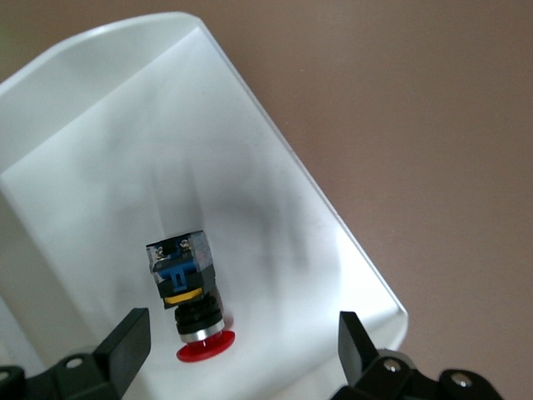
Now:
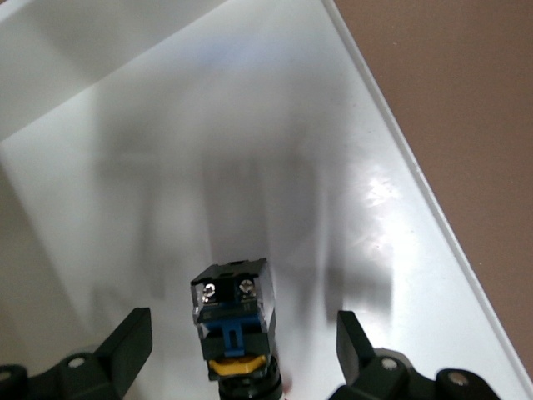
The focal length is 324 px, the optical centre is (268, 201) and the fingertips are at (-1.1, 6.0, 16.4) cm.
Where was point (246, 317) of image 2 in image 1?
[185, 263]
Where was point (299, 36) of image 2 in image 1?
[206, 79]
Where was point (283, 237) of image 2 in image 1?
[213, 215]
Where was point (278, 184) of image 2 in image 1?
[206, 178]
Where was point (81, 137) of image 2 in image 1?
[61, 163]
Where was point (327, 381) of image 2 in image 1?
[264, 318]
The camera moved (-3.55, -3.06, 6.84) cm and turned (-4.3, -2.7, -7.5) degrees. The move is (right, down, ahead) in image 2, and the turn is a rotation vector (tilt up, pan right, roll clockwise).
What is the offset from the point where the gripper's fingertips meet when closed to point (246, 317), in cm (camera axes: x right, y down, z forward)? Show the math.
Same point in image 1: (185, 263)
Lens distortion: small
With the camera's turn undone = (185, 263) rotated by (4.3, 2.7, 7.5) degrees = (196, 228)
Disparity in y = 228 - 317 = -89 px
Pixels from centre = 228 - 201 = 27 px
Depth = (focal length · move down - pixels from centre · move ahead) / disparity = (324 · (-3.06) - 27 · 6.84) / (-89) = (-991.44 - 184.68) / (-89) = -1176.12 / (-89) = 13.2 cm
Right of the camera = (x - centre x) · depth / focal length = (246 - 268) · 13.2 / 324 = -0.9 cm
Down from the camera = (y - centre y) · depth / focal length = (317 - 201) · 13.2 / 324 = 4.7 cm
From the fingertips = (right, down, depth) - fingertips = (-0.9, 4.7, 13.2) - (-1.1, 6.0, 16.4) = (0.2, -1.3, -3.2) cm
If I closed now, would that point be between the fingertips? maybe
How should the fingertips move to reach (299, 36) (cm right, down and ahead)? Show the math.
Same point in image 1: (206, 79)
Lens distortion: small
With the camera's turn undone = (206, 79) rotated by (4.3, 2.7, 7.5) degrees = (238, 45)
Disparity in x = 238 - 299 = -61 px
Pixels from centre = 238 - 268 = -30 px
Depth = (focal length · move right - pixels from centre · move ahead) / disparity = (324 · (-3.55) - (-30) · 6.84) / (-61) = (-1150.2 - (-205.2)) / (-61) = -945 / (-61) = 15.5 cm
Right of the camera = (x - centre x) · depth / focal length = (299 - 268) · 15.5 / 324 = 1.5 cm
Down from the camera = (y - centre y) · depth / focal length = (36 - 201) · 15.5 / 324 = -7.9 cm
From the fingertips = (right, down, depth) - fingertips = (1.5, -7.9, 15.5) - (-1.1, 6.0, 16.4) = (2.6, -13.9, -0.9) cm
If I closed now, would that point be between the fingertips? no
